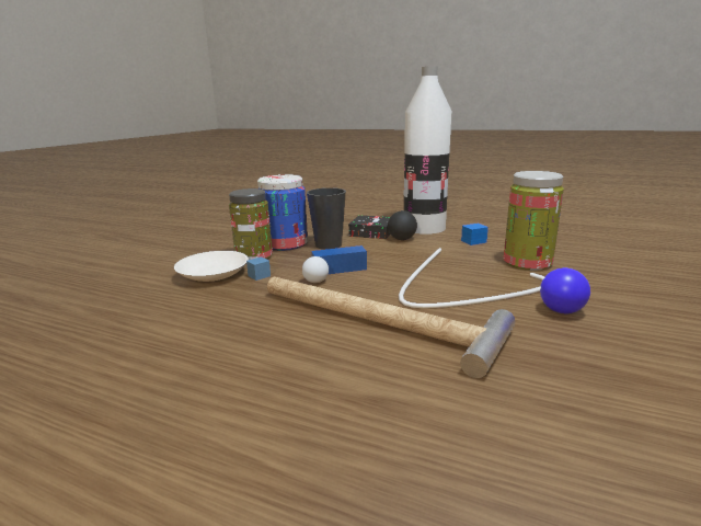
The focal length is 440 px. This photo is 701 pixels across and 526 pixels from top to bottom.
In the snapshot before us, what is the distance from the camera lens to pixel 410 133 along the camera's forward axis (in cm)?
84.3

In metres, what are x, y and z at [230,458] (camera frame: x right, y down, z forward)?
(-0.093, 0.152, 0.345)

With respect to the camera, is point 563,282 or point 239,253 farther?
point 239,253

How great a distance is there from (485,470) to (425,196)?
2.001 ft

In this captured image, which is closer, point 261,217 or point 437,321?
point 437,321

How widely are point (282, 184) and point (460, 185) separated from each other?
74.8 cm

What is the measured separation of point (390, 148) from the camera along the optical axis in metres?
2.378

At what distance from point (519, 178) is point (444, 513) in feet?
1.666

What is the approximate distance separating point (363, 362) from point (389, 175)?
3.846 ft

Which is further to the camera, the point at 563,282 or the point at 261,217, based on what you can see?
the point at 261,217

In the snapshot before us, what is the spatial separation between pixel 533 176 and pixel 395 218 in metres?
0.259

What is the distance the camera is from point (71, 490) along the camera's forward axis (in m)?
0.320

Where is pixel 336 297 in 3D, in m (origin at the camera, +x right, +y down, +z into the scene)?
(-0.017, 0.044, 0.564)

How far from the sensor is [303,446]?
1.165 ft

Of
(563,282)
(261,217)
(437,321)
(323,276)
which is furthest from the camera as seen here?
(261,217)

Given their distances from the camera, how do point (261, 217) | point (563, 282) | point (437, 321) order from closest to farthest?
point (437, 321) → point (563, 282) → point (261, 217)

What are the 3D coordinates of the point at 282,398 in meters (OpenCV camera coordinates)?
(-0.064, 0.126, 0.413)

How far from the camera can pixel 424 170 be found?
84.9 cm

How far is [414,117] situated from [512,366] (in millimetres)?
533

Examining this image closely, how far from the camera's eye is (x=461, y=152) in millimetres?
2121

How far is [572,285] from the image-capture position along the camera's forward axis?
0.526m

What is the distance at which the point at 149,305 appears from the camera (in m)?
0.611

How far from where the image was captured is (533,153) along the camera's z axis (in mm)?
2015
